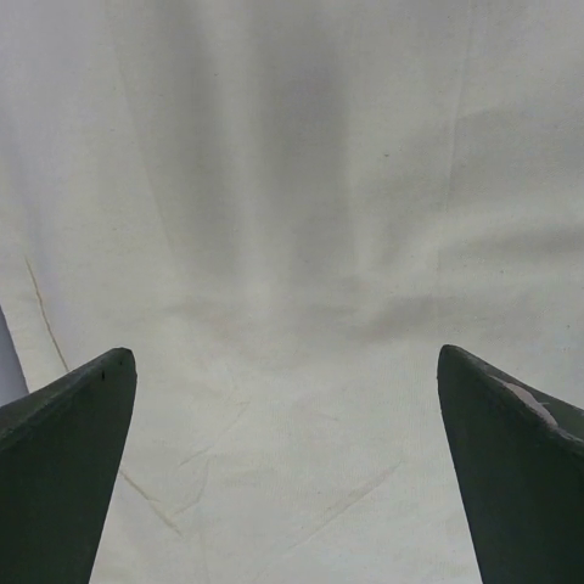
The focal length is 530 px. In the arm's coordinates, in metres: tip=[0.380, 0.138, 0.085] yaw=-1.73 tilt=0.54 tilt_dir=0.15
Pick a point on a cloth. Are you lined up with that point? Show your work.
Cloth: pixel (295, 189)
Going straight down, the gripper lands at: (315, 278)
Error right in the picture ≈ -0.009 m
Error up in the picture ≈ 0.035 m
Picture right, in the arm's axes = (cos(yaw), sin(yaw)) = (cos(-1.73), sin(-1.73)) = (-0.159, -0.987)
Picture up, in the arm's axes = (-sin(yaw), cos(yaw)) = (0.987, -0.159)
Move = error right * picture right + error up * picture up = -0.009 * (-0.159, -0.987) + 0.035 * (0.987, -0.159) = (0.036, 0.003) m
New position = tip + move = (0.380, 0.138) + (0.036, 0.003) = (0.416, 0.141) m
Length of the move = sqrt(0.036^2 + 0.003^2) = 0.036 m
Lined up (within 0.02 m)? 0.036 >= 0.02, so no
